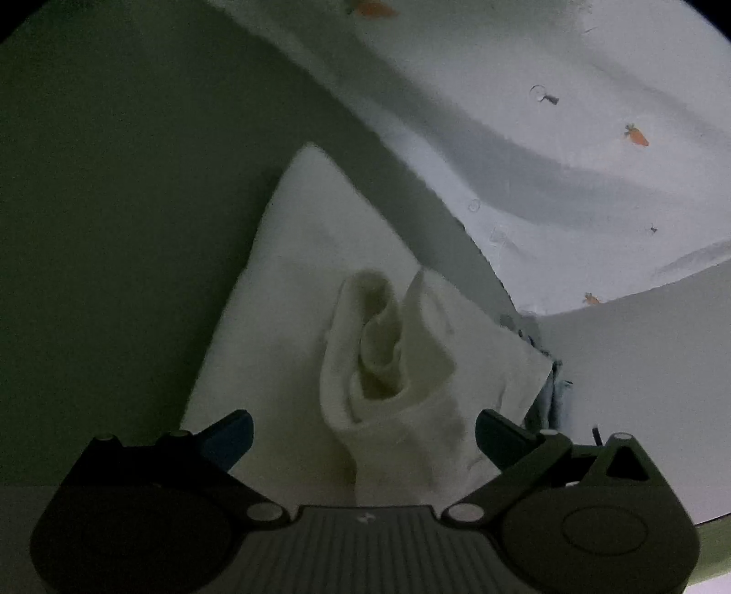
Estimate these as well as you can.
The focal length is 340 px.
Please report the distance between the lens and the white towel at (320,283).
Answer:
25.7 centimetres
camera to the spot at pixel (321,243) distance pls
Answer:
26.9 centimetres
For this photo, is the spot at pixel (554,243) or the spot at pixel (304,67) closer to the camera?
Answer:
The spot at pixel (304,67)
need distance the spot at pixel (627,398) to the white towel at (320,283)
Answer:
92.7 centimetres
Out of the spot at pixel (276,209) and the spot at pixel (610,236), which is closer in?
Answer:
The spot at pixel (276,209)
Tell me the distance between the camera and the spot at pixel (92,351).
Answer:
12.8 centimetres
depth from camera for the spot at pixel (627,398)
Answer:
72.7 centimetres
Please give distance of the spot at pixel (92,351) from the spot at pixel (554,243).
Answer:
75.7 centimetres
